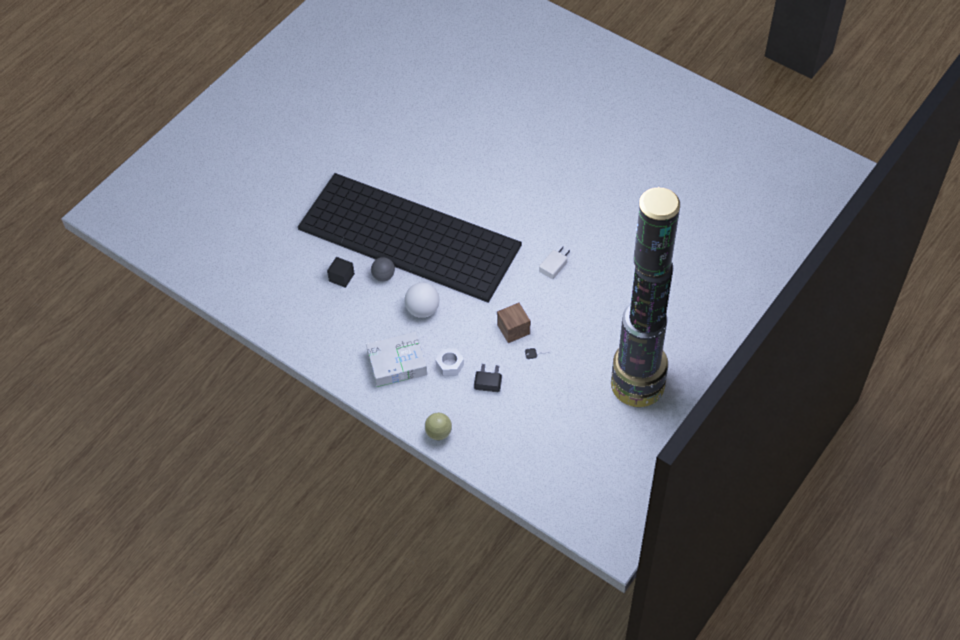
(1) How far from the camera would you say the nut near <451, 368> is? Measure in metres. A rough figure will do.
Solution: ~2.3 meters
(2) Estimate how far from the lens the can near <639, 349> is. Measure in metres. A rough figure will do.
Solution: ~2.1 meters
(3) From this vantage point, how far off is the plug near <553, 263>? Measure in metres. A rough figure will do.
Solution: ~2.4 meters
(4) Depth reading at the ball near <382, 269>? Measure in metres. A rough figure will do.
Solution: ~2.3 meters
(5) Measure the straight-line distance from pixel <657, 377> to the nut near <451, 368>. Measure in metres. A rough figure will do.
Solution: ~0.3 meters
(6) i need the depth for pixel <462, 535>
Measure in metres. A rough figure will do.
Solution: ~2.9 meters
